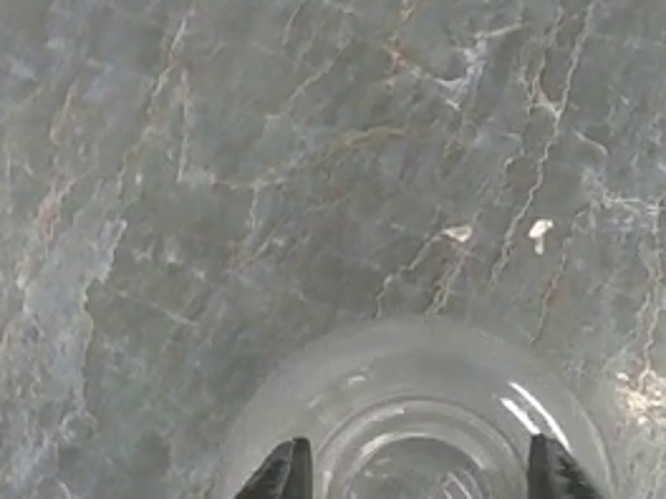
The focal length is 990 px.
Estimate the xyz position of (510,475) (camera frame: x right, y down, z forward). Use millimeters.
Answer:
(54, 68, 291)

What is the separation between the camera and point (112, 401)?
30.5cm

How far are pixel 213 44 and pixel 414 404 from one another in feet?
0.432

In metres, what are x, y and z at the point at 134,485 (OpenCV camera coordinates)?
(-0.059, 0.071, 0.300)

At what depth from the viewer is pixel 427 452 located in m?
0.294

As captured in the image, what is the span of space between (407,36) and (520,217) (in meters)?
0.069

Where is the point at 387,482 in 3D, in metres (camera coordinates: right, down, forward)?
(0.016, 0.070, 0.293)

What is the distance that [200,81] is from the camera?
326mm

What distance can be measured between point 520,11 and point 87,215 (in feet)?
0.499

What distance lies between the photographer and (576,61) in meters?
0.318

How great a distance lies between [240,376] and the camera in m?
0.304

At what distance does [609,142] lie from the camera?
1.023 ft

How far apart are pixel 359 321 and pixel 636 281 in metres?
0.087

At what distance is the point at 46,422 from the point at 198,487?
1.98 inches

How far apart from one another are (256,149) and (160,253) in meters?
0.044

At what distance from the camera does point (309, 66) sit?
12.76 inches

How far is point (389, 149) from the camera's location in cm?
31.6

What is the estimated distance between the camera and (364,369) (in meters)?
0.302
